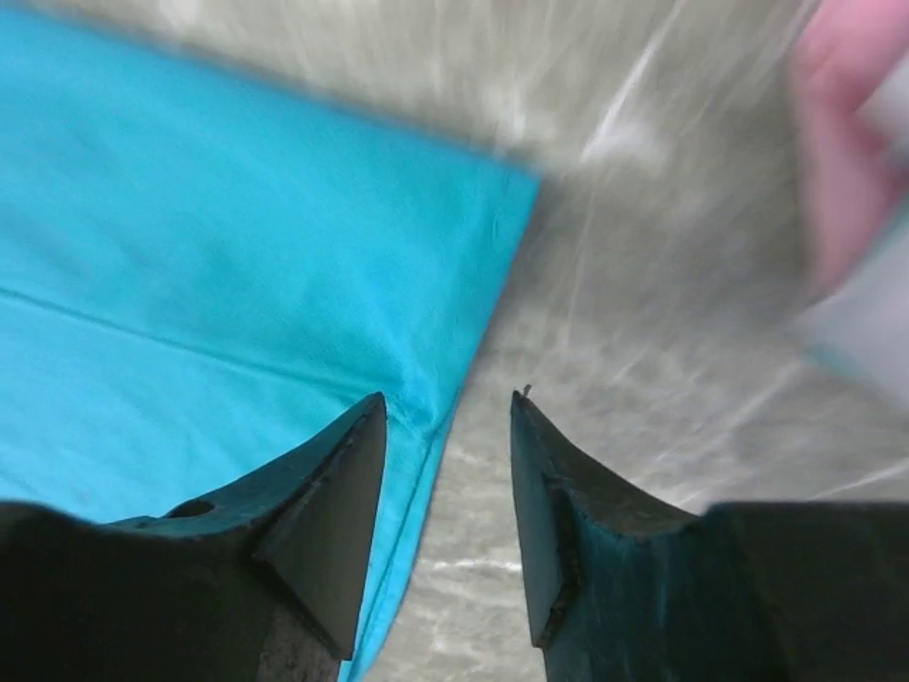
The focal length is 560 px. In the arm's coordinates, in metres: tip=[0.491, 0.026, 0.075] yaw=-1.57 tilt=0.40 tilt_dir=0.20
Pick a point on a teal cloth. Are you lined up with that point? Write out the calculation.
Teal cloth: at (237, 256)
Going straight down, the gripper lands at: (465, 322)
Gap right in the picture ≈ -0.078 m
Gap up in the picture ≈ 0.023 m
Picture right, in the arm's axes = (cos(yaw), sin(yaw)) = (cos(-1.57), sin(-1.57)) = (0.001, -1.000)
Picture up, in the arm's axes = (-sin(yaw), cos(yaw)) = (1.000, 0.001)
Move = gap right × picture right + gap up × picture up = -0.078 × (0.001, -1.000) + 0.023 × (1.000, 0.001) = (0.023, 0.078) m
New position = tip + move = (0.491, 0.026) + (0.023, 0.078) = (0.514, 0.104) m
Distance to move = √(0.023² + 0.078²) = 0.081 m
Lined up (within 0.02 m)? 0.081 ≥ 0.02, so no
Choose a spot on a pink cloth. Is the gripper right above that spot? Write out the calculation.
Pink cloth: at (854, 41)
Going straight down, the gripper lands at: (465, 322)
Gap right in the picture ≈ 0.091 m
Gap up in the picture ≈ 0.087 m
Picture right, in the arm's axes = (cos(yaw), sin(yaw)) = (cos(-1.57), sin(-1.57)) = (0.001, -1.000)
Picture up, in the arm's axes = (-sin(yaw), cos(yaw)) = (1.000, 0.001)
Move = gap right × picture right + gap up × picture up = 0.091 × (0.001, -1.000) + 0.087 × (1.000, 0.001) = (0.087, -0.091) m
New position = tip + move = (0.491, 0.026) + (0.087, -0.091) = (0.578, -0.065) m
Distance to move = √(0.087² + (-0.091)²) = 0.126 m
Lined up (within 0.02 m)? 0.126 ≥ 0.02, so no
